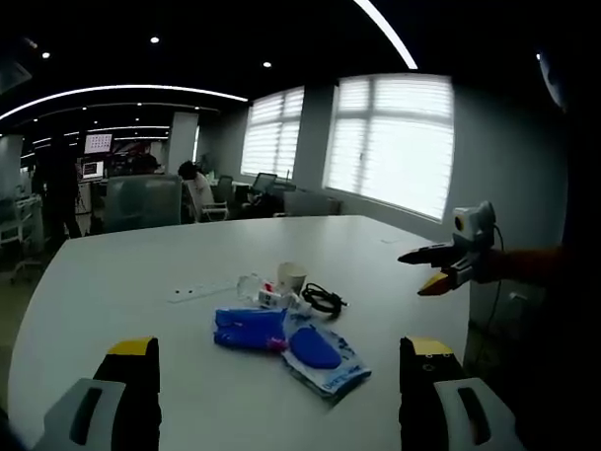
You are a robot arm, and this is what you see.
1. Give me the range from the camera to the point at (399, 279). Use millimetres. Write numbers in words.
Six hundred seven millimetres.
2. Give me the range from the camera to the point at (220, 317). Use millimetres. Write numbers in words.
Three hundred fifty-nine millimetres.
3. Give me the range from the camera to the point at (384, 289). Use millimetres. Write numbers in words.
Five hundred forty-nine millimetres.
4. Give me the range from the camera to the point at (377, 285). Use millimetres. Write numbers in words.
Five hundred sixty-eight millimetres.
